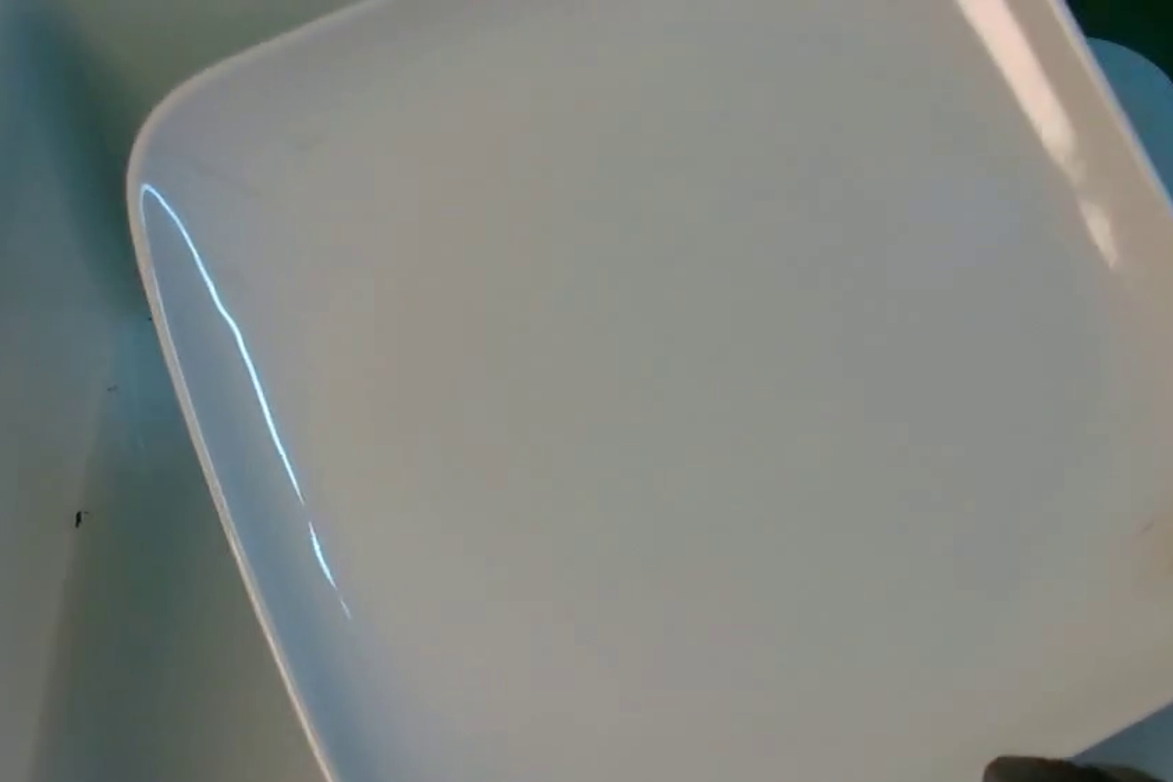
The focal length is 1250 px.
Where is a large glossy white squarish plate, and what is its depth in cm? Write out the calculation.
Position in the image: (681, 487)
Edge pixels: (245, 578), (1170, 200)
Size in the image = √((1170 - 245)² + (578 - 200)²) = 999 px
Real size ≈ 24.2 cm
Distance = focal length × real size / size in the image = 1250 × 24.2 / 999 = 30.3 cm
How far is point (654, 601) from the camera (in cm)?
30.5
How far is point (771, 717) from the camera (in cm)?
29.8
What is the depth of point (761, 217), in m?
0.324
